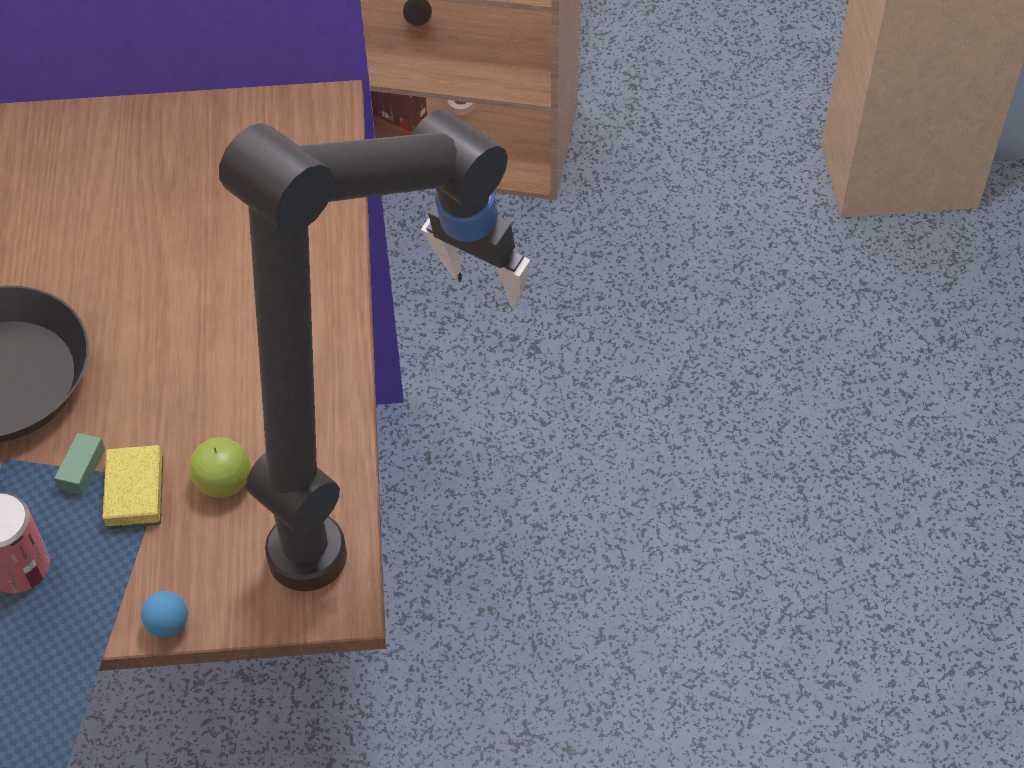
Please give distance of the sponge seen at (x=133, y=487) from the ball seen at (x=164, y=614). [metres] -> 0.19 m
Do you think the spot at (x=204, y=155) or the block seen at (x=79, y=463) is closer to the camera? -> the block seen at (x=79, y=463)
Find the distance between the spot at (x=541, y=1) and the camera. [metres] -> 3.06 m
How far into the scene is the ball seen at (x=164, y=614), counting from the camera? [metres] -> 1.95 m
